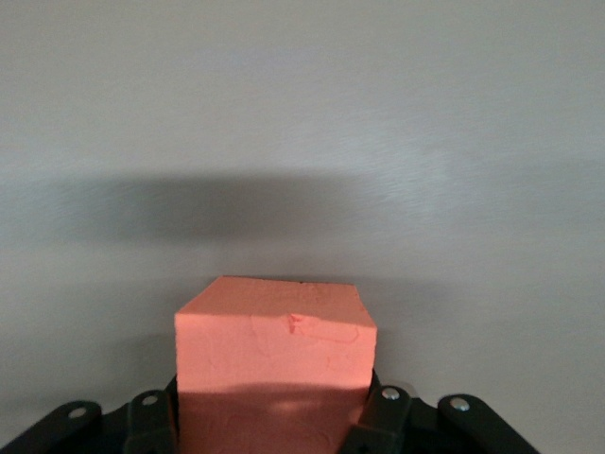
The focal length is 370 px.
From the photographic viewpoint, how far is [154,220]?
0.511 ft

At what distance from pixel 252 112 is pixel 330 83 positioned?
0.034m

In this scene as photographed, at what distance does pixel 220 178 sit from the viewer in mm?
155

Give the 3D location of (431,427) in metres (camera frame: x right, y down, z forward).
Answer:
(0.037, 0.058, 0.105)

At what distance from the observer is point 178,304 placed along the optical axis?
160 millimetres

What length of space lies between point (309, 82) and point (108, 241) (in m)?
0.109

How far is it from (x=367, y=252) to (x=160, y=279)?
0.090 meters

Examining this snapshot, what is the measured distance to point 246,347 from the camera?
112 mm

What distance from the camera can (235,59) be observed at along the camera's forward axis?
0.150 metres

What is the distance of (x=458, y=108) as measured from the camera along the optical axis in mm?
153

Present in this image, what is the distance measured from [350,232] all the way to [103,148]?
0.110 metres

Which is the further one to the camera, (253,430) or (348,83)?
(348,83)

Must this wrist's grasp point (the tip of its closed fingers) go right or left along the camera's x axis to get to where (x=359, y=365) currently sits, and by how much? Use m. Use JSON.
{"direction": "right", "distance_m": 0.028}

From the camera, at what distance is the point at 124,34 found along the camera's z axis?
14.9cm

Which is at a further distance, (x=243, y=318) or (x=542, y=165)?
(x=542, y=165)

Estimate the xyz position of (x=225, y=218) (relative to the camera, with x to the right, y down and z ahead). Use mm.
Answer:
(-34, -4, 156)

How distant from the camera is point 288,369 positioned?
113 millimetres

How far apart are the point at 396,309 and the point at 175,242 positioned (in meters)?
0.100

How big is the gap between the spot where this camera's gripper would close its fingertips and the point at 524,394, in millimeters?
111

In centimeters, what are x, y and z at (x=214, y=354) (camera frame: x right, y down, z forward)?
(-2.8, 3.9, 11.2)

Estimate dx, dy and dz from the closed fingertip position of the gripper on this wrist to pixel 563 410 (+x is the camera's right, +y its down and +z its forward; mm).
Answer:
(128, 23, 1)

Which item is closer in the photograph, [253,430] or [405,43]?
[253,430]

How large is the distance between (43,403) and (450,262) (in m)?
0.192

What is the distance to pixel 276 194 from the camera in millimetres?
155

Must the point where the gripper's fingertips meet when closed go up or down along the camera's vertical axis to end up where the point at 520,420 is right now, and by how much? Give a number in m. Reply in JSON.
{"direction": "down", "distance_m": 0.028}
